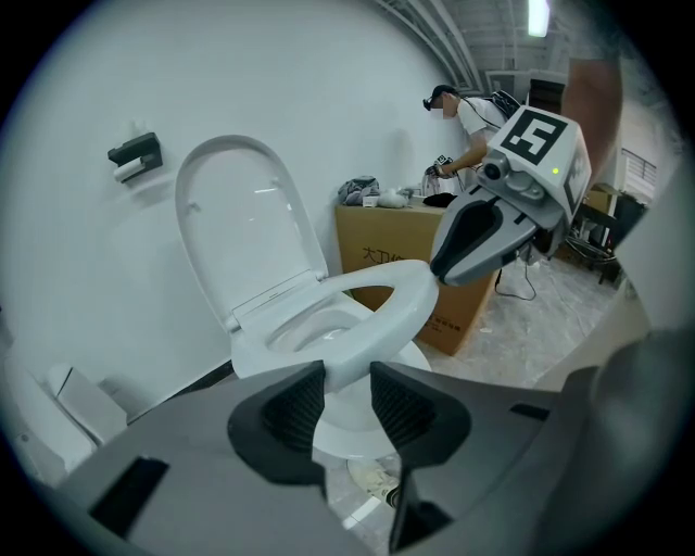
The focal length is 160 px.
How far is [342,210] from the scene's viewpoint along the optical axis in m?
0.872

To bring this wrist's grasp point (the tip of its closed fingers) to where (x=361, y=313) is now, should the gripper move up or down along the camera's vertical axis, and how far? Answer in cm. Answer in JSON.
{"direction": "down", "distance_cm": 5.1}

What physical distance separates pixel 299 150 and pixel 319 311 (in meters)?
0.748

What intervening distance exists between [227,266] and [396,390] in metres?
0.521

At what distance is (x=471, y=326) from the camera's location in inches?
23.36

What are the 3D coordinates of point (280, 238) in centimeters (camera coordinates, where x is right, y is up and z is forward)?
(-22.3, 13.5, 51.5)

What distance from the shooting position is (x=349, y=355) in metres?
0.110

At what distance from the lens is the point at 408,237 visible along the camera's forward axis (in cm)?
65.5

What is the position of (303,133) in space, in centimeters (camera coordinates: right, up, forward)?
(-21.4, 70.8, 62.7)

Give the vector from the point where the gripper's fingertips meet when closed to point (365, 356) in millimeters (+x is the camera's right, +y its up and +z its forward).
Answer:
(5, -2, 0)

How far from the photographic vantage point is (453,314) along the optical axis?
632mm

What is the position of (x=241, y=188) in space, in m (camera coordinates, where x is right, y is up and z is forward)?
(-0.316, 0.270, 0.403)

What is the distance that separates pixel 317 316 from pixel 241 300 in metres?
0.245

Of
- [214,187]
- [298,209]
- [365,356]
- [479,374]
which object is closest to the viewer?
[365,356]

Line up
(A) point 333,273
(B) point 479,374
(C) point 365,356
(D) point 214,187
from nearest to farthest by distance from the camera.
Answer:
1. (C) point 365,356
2. (D) point 214,187
3. (B) point 479,374
4. (A) point 333,273

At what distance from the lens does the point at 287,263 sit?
0.546 meters

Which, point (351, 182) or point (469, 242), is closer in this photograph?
point (469, 242)

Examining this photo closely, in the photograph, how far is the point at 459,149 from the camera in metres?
2.163

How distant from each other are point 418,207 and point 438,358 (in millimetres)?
754

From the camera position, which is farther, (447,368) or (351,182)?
(351,182)

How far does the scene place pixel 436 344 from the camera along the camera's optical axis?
0.773 meters

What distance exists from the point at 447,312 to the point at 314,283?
578 mm

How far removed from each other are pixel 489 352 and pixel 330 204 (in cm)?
121.3

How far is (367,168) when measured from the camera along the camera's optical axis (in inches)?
38.02

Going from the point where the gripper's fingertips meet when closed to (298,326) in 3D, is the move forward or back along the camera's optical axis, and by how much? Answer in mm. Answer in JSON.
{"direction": "forward", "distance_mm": 358}

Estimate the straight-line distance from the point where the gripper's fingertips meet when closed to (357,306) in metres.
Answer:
0.406

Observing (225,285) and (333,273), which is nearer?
(225,285)
